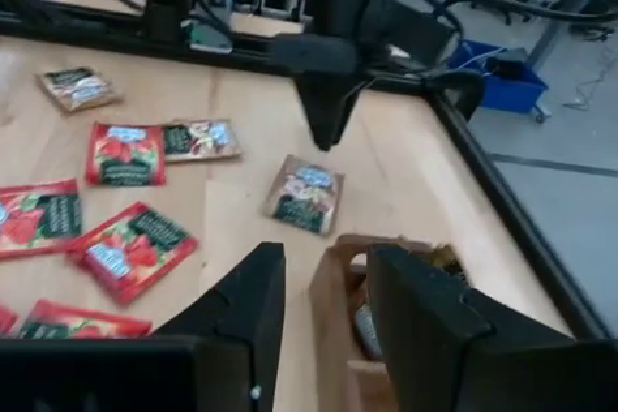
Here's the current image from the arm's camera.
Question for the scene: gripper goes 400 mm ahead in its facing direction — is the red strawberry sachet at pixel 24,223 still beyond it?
No
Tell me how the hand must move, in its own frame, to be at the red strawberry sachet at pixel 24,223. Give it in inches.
7.7 in left; 3.1 in down; 6.7 in forward.
